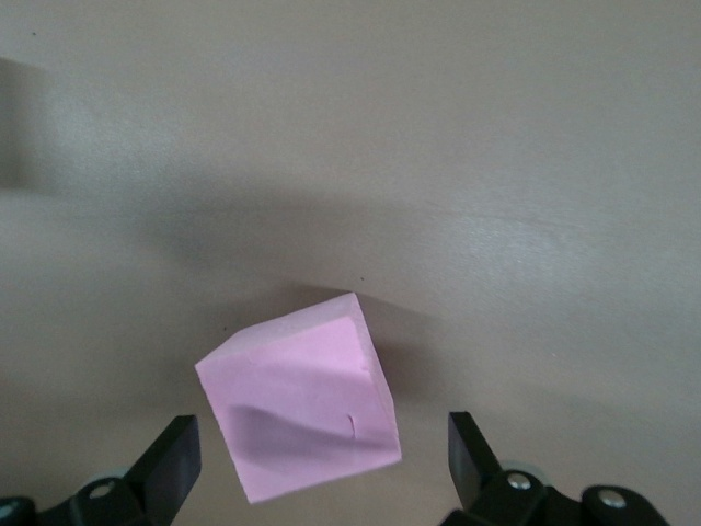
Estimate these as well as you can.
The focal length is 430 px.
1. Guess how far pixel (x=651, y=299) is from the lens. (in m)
It's roughly 0.208 m from the lens.
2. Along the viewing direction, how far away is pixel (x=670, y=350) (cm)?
Close to 20.9 cm.
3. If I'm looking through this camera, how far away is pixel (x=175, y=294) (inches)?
About 8.6 in.
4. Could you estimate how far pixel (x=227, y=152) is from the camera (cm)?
It's roughly 21.1 cm from the lens.
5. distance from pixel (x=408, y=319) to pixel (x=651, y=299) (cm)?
The distance is about 12.0 cm.
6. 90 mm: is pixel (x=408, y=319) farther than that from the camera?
Yes.
